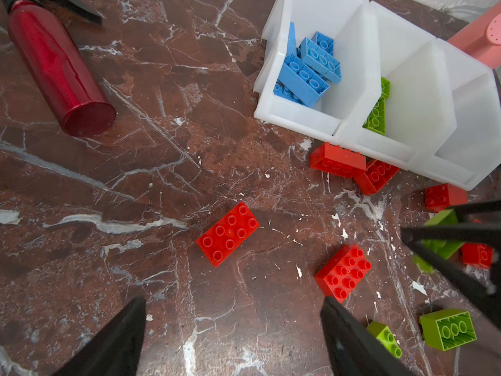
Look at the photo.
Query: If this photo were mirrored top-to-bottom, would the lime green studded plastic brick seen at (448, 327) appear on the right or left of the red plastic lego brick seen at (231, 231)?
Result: Right.
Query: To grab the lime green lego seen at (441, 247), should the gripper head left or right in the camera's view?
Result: Right.
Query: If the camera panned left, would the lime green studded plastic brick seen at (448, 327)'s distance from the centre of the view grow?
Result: Yes.
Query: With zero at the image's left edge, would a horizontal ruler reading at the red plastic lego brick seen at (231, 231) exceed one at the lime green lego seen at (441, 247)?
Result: No.
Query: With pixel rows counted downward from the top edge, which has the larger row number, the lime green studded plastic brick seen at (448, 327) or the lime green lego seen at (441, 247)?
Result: The lime green studded plastic brick.
